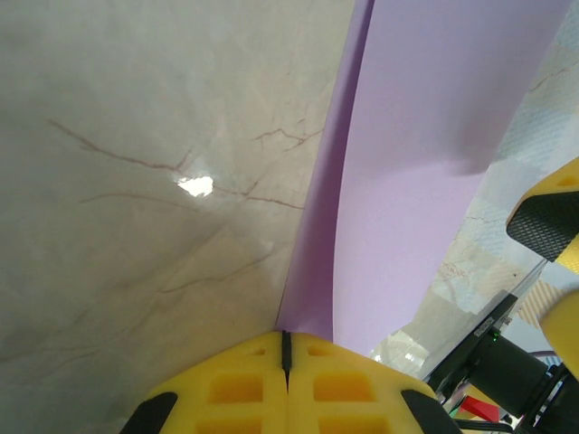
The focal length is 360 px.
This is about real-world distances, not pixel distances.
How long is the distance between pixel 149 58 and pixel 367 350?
0.14m

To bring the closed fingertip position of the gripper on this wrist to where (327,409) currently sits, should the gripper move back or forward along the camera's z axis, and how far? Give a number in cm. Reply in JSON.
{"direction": "back", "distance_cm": 3.5}

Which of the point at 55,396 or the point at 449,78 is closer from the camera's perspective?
the point at 55,396

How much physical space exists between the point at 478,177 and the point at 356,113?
93mm

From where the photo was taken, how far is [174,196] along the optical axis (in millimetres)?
52

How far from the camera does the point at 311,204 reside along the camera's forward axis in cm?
7.6

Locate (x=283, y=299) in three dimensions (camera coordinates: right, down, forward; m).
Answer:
(0.000, 0.020, 0.086)

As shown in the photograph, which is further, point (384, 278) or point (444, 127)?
point (384, 278)

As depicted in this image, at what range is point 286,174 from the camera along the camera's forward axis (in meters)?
0.07

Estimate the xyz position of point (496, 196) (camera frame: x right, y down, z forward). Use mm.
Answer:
(104, -11, 173)

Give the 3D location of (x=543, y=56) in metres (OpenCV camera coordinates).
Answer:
(0.092, -0.058, 0.126)

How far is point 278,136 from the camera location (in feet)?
0.20

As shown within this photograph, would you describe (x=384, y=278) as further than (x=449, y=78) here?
Yes

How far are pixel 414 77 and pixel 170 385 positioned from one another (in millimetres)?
81

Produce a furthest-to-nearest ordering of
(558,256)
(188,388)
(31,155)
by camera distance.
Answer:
(558,256)
(188,388)
(31,155)

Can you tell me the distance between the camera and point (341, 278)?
0.333 ft

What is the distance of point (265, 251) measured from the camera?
0.239ft

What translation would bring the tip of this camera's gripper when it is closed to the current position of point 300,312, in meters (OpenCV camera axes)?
(0.004, -0.010, 0.002)

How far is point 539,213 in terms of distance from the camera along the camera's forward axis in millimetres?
108

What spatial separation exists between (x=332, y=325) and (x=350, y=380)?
43mm

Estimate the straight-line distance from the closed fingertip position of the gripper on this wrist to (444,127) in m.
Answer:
0.08

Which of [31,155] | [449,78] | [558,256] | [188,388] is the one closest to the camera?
[31,155]

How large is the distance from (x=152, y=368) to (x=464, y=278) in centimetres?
20.2

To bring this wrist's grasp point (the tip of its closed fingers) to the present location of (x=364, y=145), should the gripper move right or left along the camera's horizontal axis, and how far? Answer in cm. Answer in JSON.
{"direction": "right", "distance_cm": 1.7}

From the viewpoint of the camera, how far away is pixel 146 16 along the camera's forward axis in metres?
0.04

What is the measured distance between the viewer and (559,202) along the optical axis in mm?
104
